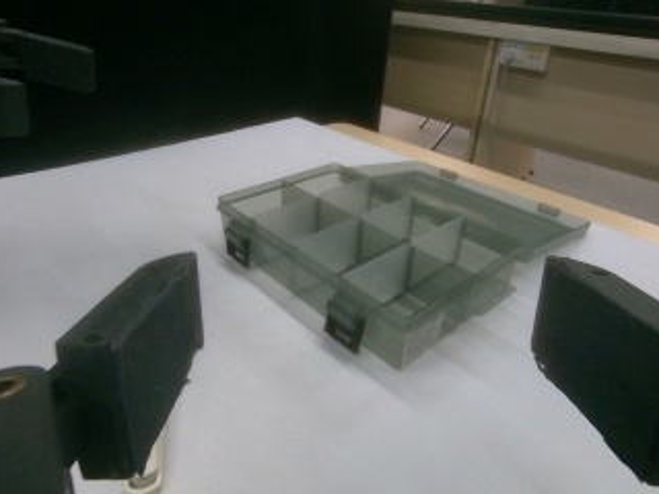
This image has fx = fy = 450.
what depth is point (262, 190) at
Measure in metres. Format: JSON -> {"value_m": 0.381}
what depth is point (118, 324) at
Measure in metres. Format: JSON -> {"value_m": 0.067}
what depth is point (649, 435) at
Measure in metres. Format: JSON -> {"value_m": 0.070}
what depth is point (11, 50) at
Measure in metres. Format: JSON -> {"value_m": 0.251}
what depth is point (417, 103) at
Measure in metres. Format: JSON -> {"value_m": 1.974}
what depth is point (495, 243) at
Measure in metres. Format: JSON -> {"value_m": 0.327}
